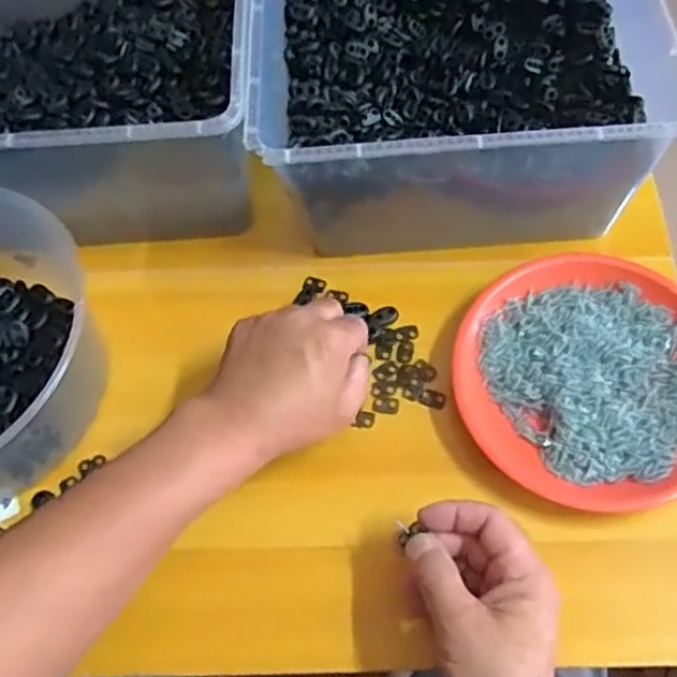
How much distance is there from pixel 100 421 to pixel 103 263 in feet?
0.434

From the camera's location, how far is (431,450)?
1.600ft

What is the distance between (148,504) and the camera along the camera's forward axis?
0.384 metres

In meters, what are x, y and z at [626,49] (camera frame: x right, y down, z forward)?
(0.232, -0.233, 0.533)

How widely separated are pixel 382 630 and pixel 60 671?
18.0 cm

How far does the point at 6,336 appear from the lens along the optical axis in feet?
1.753

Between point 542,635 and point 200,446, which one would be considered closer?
point 542,635

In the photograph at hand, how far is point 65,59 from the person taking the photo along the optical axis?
0.631m

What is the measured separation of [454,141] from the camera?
432mm

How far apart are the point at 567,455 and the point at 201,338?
0.941ft

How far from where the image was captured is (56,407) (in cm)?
51.0

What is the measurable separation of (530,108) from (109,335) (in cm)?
38.1

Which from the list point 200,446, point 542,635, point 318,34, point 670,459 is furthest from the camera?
point 318,34

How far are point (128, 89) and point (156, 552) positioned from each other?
15.86 inches

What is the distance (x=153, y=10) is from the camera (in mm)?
658

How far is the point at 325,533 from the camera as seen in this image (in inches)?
18.72

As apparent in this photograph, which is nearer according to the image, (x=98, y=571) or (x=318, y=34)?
(x=98, y=571)

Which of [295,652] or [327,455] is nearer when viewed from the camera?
[295,652]

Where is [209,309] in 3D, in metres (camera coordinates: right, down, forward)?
(-0.100, -0.023, 0.556)

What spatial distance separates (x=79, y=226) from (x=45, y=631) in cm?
30.9

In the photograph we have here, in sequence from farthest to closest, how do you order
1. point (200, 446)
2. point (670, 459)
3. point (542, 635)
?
point (670, 459), point (200, 446), point (542, 635)

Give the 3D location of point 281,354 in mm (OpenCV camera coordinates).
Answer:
(-34, 10, 429)

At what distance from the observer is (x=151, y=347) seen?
0.537 metres
